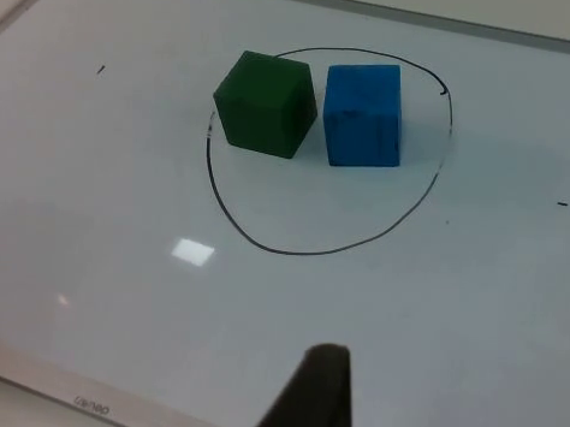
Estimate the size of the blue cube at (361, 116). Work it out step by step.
True size ≈ 6.8 cm
Opposite edges: (361, 65), (361, 165)
Apparent size = 165 - 65 = 100 px
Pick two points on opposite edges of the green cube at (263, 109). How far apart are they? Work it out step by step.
True size ≈ 6.6 cm
Opposite edges: (254, 151), (275, 58)
Apparent size = √((275 - 254)² + (151 - 58)²) = 95 px
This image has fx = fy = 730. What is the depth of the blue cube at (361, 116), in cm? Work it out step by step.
Distance from the camera = focal length × true size / apparent size = 730 × 6.8 / 100 = 49.6 cm
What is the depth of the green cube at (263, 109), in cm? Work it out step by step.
Distance from the camera = focal length × true size / apparent size = 730 × 6.6 / 95 = 50.7 cm
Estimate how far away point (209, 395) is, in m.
0.41
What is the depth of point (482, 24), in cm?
61.6
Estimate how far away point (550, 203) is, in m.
0.49
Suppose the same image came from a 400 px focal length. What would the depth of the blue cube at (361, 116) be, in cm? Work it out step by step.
Distance from the camera = focal length × true size / apparent size = 400 × 6.8 / 100 = 27.2 cm
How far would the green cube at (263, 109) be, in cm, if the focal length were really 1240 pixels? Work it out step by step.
Distance from the camera = focal length × true size / apparent size = 1240 × 6.6 / 95 = 86.1 cm
